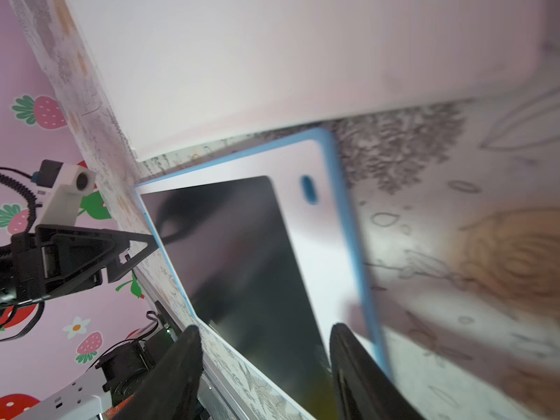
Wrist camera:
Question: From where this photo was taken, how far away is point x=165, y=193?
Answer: 16.5 centimetres

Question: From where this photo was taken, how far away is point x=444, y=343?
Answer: 7.5 centimetres

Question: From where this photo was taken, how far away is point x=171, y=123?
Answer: 11.7 centimetres

